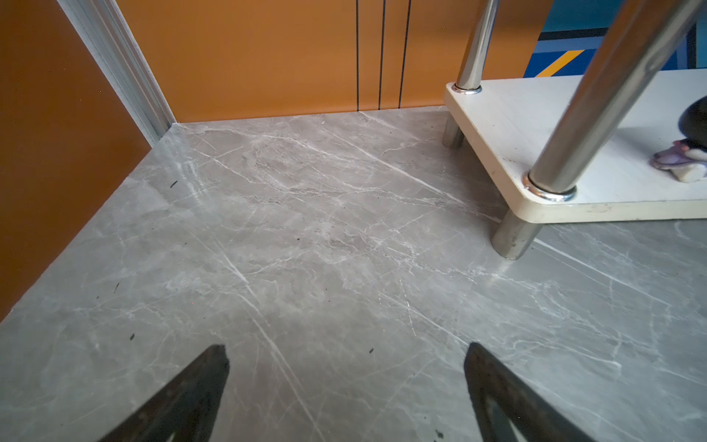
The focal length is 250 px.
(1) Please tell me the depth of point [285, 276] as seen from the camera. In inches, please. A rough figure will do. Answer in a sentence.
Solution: Point [285, 276] sits 8 inches from the camera.
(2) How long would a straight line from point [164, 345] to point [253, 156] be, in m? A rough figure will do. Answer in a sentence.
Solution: The straight-line distance between point [164, 345] and point [253, 156] is 0.22 metres.
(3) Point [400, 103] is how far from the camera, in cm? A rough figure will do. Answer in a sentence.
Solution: Measured from the camera, point [400, 103] is 43 centimetres away.
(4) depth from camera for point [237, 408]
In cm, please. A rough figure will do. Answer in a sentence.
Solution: Point [237, 408] is at a depth of 15 centimetres.
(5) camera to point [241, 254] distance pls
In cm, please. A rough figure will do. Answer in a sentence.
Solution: Along the camera's viewing axis, point [241, 254] is 22 centimetres out.
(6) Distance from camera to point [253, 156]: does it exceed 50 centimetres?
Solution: nope
